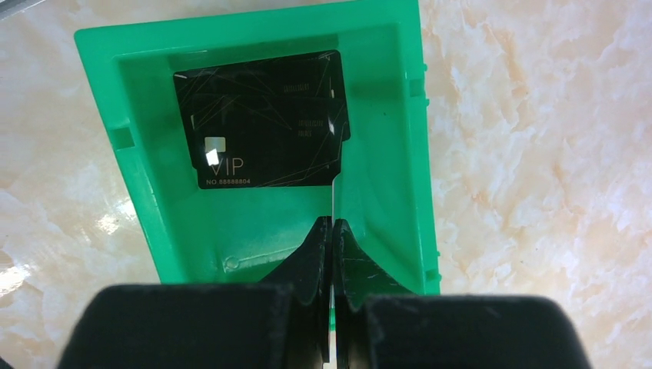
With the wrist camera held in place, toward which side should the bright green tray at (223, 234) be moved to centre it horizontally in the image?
right
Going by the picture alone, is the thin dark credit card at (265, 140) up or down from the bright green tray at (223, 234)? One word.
up
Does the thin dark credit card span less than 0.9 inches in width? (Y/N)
N
